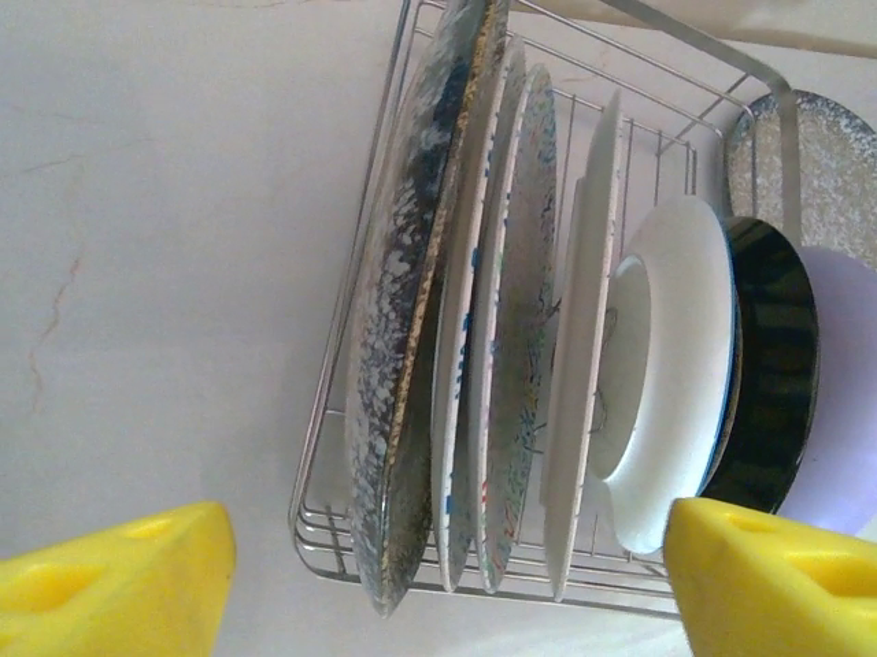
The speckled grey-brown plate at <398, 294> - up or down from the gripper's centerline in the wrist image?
Going by the hand-eye camera, the hand must shift toward the speckled grey-brown plate at <398, 294> up.
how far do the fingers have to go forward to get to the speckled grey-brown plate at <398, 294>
Moving straight along its axis, the tool tip reaches the level of the speckled grey-brown plate at <398, 294> after 47 millimetres.
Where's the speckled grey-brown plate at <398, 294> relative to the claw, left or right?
From the hand's current position, the speckled grey-brown plate at <398, 294> is to the left.
